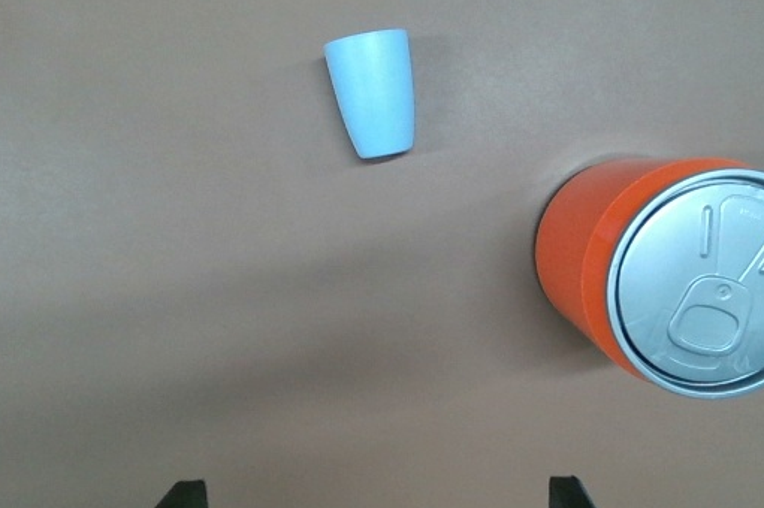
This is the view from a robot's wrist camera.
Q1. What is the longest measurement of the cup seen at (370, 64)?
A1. 11.0 centimeters.

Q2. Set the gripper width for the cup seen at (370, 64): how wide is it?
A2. 7.1 centimeters.

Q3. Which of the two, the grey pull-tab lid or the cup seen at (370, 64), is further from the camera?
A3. The cup.

